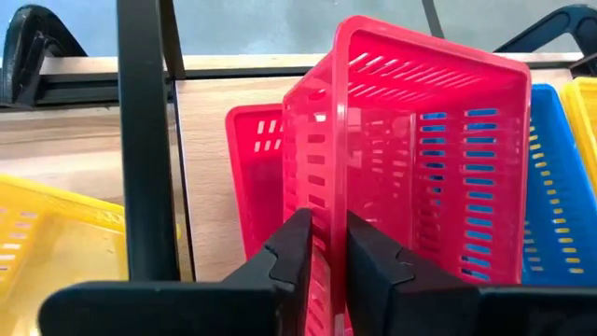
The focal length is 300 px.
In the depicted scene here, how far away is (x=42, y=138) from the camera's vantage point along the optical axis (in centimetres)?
23.0

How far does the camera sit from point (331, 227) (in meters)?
0.09

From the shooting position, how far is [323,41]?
1303 millimetres

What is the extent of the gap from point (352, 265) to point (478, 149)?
0.332ft

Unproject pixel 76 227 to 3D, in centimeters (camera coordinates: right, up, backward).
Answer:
(-16.6, -4.2, -22.1)

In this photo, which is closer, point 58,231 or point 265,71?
point 58,231

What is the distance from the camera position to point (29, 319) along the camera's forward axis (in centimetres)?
20.3

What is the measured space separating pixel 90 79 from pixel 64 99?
2.4 centimetres

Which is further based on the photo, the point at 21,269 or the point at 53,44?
the point at 53,44

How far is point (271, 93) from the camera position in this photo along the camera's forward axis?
0.25 meters

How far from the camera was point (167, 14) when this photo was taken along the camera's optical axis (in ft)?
0.52

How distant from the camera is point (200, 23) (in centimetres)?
118.7

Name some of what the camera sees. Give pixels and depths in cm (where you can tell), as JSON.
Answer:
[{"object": "black shelf post", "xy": [147, 140], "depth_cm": 7.7}, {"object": "red basket", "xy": [421, 160]}]

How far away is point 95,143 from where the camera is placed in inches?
9.38

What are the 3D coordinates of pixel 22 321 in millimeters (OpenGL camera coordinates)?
(-187, -101, -202)

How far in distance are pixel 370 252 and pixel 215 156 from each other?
0.18m

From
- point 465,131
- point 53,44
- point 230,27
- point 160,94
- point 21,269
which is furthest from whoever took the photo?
point 230,27

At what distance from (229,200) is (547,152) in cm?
24.0
